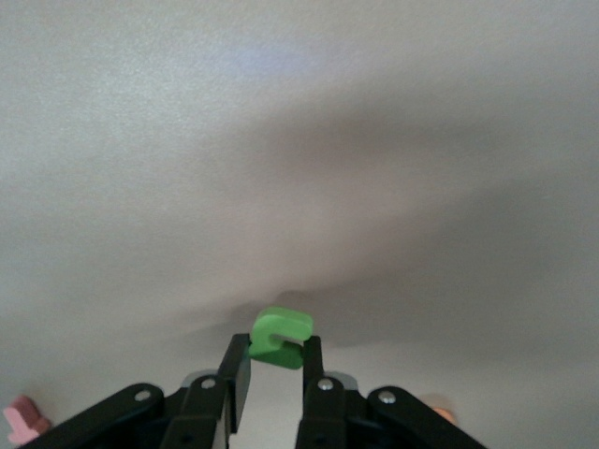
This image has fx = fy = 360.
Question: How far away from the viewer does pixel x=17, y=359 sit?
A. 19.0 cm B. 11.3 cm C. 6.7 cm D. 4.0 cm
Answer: A.

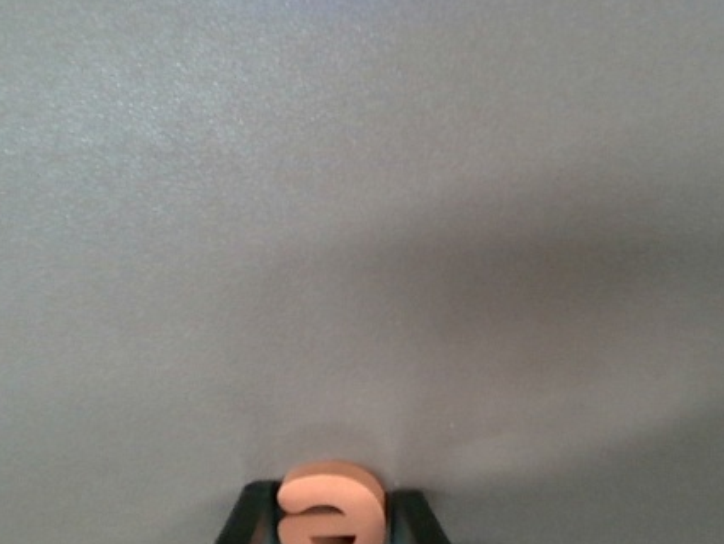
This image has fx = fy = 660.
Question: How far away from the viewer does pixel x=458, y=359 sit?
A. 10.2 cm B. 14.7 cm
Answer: B.

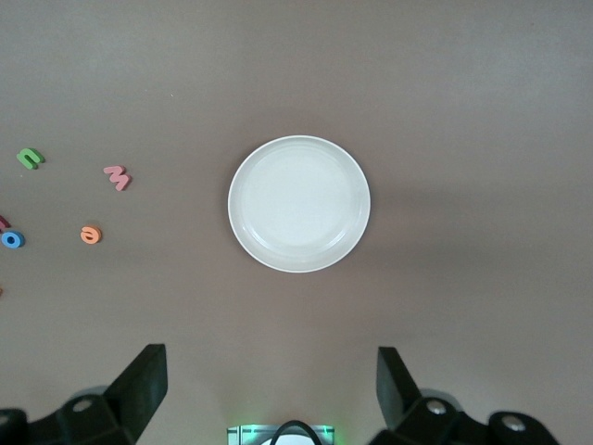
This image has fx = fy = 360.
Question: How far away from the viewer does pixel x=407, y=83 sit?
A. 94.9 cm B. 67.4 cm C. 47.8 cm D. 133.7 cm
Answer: C.

